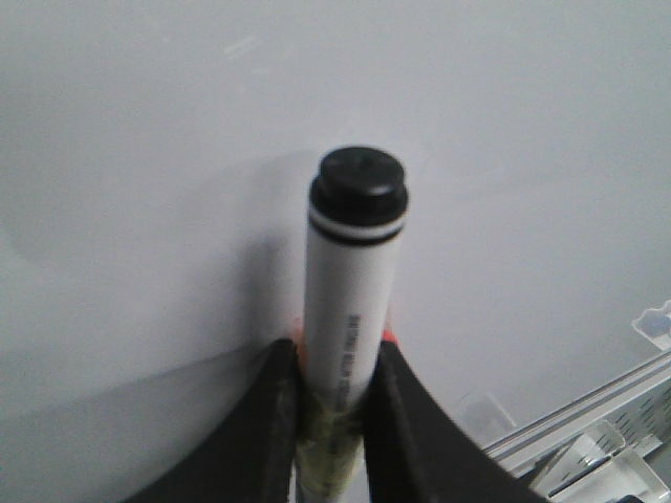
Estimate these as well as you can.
Please identify which of point (599,34) and point (43,268) is nearest the camera.
Answer:
point (43,268)
Please identify which of point (85,112) and point (310,151) is nearest the camera.
Answer:
point (85,112)
From the camera, how far is point (349,359)? A rough figure will do.
Answer:
0.09 metres
does point (369,269) exceed 0.1 metres in distance from the camera
Answer:
no
